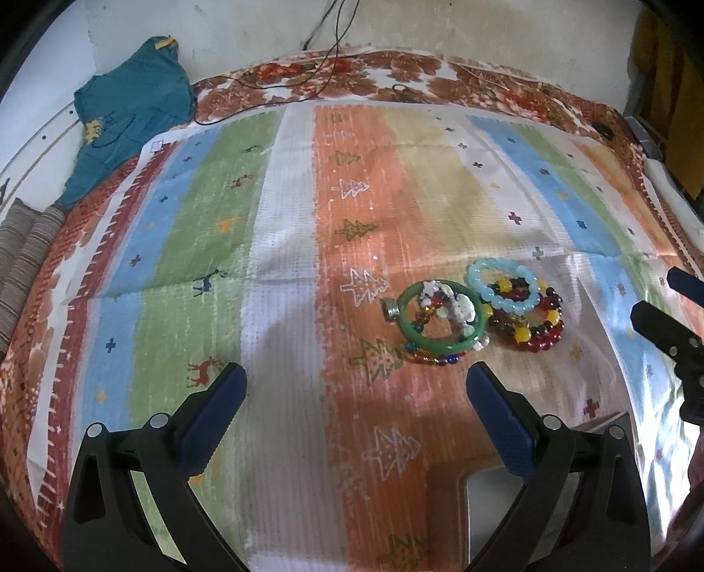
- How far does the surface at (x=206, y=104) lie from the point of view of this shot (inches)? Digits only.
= 18.6
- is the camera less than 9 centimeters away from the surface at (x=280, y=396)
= no
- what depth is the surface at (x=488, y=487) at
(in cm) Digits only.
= 13.6
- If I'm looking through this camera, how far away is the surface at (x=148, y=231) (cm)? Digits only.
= 26.8
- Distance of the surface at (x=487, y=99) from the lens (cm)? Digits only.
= 50.8
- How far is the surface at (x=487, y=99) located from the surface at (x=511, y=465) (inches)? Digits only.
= 30.0
